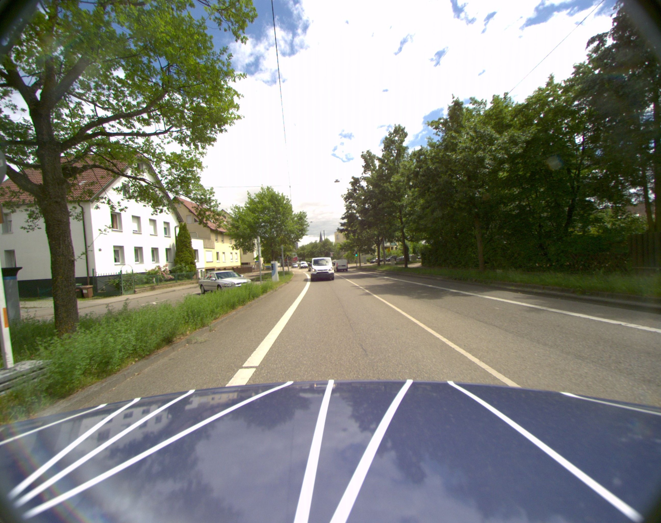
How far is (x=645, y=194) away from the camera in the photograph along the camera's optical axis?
9.49 metres

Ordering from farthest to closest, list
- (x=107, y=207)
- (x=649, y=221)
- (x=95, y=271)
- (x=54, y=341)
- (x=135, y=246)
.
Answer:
(x=135, y=246) → (x=95, y=271) → (x=649, y=221) → (x=107, y=207) → (x=54, y=341)

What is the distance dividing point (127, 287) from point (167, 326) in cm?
1841

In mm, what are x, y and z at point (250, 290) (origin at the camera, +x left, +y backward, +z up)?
(3397, -9728, -1088)

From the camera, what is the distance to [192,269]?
2634 centimetres

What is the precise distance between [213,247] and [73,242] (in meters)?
16.5

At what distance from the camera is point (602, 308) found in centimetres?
649

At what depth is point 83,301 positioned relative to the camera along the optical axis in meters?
16.5

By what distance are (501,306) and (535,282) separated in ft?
10.1

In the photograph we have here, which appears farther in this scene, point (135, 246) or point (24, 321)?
point (135, 246)

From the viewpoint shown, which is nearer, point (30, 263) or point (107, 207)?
point (107, 207)

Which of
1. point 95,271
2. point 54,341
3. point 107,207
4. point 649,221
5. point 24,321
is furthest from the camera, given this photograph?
point 95,271

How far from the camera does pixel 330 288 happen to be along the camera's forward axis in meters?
14.8

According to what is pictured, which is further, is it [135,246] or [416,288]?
[135,246]

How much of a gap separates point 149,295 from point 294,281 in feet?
36.7

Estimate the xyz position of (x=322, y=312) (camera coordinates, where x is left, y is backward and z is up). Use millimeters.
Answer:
(304, -7757, -1608)

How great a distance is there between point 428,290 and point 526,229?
6.73 meters

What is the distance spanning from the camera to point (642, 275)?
8.81m

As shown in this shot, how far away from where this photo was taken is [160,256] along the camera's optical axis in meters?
24.7

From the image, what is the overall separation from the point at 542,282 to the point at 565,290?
1249 mm

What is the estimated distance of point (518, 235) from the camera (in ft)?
50.6

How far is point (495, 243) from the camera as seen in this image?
655 inches

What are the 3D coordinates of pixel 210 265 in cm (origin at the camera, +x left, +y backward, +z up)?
(1743, -3341, -21)
